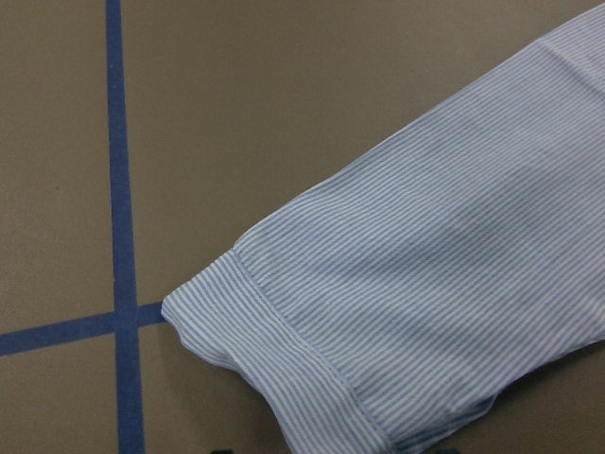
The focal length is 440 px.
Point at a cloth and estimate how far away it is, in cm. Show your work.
Pixel: (436, 271)
Opposite edges: (375, 147), (523, 374)
Span in the image = sqrt((523 - 375)^2 + (374 - 147)^2) = 271 px
True span ≈ 13.2 cm
Depth = focal length * true span / span in the image = 440 * 13.2 / 271 = 21.4 cm
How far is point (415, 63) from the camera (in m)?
0.277
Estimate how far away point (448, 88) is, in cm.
26.9
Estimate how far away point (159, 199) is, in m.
0.225
